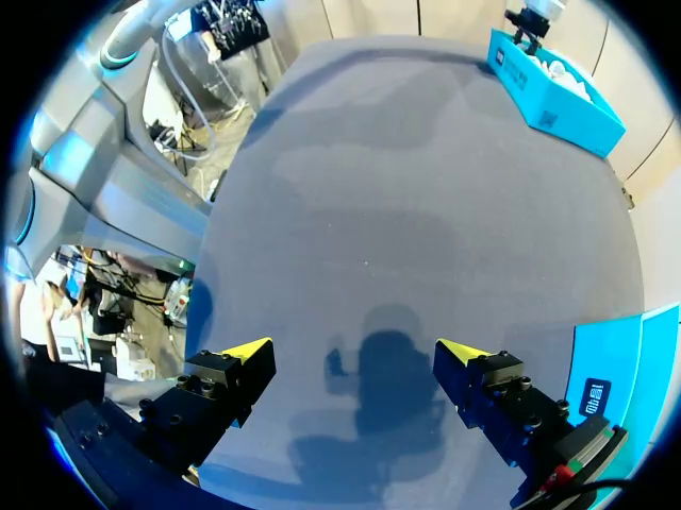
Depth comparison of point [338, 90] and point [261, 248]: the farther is point [338, 90].
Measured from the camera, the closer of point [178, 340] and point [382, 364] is point [382, 364].
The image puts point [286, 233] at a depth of 32.1cm.
